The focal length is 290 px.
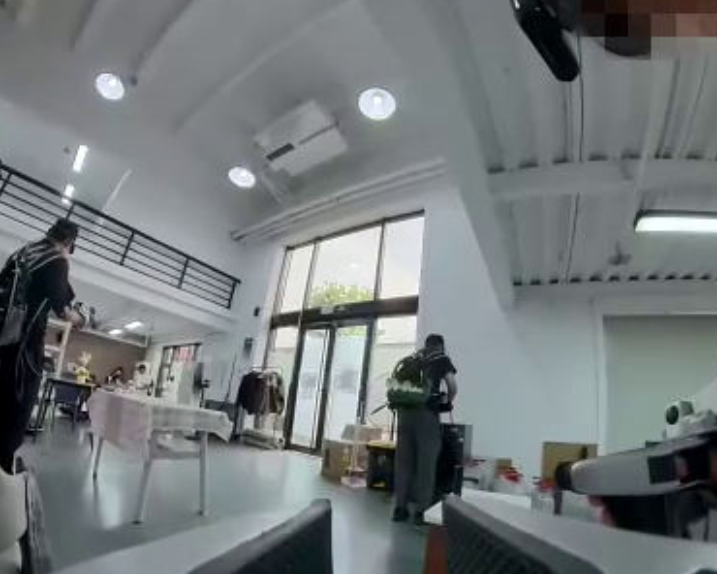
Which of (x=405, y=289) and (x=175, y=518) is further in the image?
(x=405, y=289)

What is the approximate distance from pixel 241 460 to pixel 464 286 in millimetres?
3785

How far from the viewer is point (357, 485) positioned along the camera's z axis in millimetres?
2719

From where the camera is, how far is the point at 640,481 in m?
0.107

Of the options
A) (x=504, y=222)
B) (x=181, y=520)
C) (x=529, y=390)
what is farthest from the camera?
(x=529, y=390)

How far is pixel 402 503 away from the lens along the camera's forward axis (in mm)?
1875

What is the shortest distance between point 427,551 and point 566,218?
8.592 feet

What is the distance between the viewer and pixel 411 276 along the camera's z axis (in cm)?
451.7

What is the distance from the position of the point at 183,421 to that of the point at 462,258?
372.4cm

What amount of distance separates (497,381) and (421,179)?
10.698 feet

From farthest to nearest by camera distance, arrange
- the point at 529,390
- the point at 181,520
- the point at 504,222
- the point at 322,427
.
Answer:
the point at 322,427 → the point at 529,390 → the point at 504,222 → the point at 181,520

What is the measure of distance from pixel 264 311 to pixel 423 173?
12.492 ft

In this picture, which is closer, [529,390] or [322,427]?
[529,390]

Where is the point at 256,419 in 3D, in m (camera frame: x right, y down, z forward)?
(-1.944, 2.382, 4.915)

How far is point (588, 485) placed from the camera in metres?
0.136

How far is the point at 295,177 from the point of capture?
19.902 feet

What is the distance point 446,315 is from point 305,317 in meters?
2.674

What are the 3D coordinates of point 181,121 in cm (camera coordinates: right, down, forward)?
(-340.3, -334.6, 517.2)

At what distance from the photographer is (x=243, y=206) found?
698.7cm

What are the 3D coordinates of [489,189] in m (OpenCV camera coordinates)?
(0.885, -0.712, 1.942)

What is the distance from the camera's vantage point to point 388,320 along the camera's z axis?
441.7cm

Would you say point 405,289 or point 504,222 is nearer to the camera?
point 504,222

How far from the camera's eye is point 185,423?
150.8 cm
